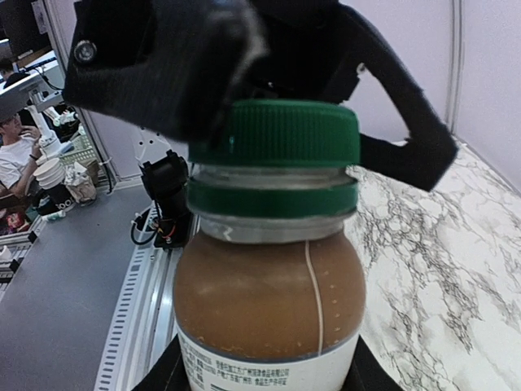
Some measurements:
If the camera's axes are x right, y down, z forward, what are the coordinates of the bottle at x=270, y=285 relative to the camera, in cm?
[0.3, 1.7, 5.1]
